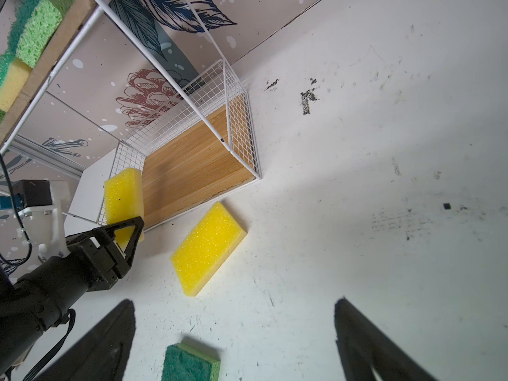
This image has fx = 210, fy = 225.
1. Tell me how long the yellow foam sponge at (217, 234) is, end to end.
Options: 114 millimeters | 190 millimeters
114 millimeters
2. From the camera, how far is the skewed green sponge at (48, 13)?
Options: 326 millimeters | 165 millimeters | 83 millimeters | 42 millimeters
165 millimeters
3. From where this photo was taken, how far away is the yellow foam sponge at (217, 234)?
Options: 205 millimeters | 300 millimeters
300 millimeters
